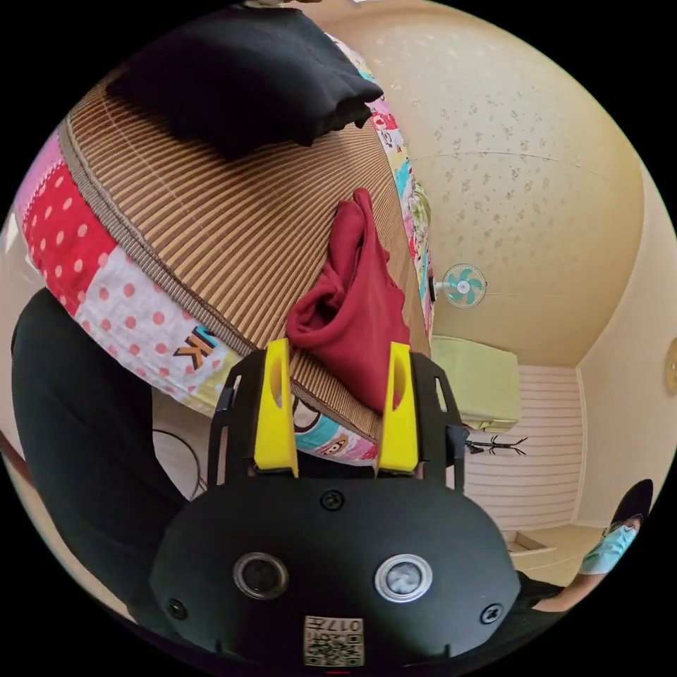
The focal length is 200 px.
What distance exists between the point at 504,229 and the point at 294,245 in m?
1.88

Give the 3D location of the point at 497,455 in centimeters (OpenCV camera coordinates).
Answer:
(190.3, 134.3, 174.9)

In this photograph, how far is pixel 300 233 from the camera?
0.23 m

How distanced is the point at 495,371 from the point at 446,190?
2.07 m

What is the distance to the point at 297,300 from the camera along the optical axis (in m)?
0.24

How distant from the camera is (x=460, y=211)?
1206 millimetres

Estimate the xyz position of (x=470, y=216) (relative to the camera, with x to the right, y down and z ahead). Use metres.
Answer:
(1.040, -1.036, 1.205)

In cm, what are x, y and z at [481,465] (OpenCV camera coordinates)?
(169.5, 145.3, 178.8)

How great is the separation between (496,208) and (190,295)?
1.92 metres

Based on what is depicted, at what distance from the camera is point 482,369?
6.818ft

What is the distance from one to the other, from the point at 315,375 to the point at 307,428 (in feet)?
0.30

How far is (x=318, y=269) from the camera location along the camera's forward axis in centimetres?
26.7

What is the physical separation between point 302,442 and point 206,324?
0.24m

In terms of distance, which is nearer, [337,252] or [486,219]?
[337,252]

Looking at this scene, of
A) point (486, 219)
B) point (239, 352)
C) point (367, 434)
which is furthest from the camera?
point (486, 219)

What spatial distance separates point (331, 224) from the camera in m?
0.29

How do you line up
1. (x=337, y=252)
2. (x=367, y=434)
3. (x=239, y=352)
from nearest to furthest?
1. (x=239, y=352)
2. (x=337, y=252)
3. (x=367, y=434)

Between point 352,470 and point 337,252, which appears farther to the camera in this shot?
point 352,470

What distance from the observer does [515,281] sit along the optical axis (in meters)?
1.43

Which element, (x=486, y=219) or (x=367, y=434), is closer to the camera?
(x=367, y=434)

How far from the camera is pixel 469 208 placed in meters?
1.16

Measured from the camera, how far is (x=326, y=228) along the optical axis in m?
0.28

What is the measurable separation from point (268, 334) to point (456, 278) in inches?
69.50
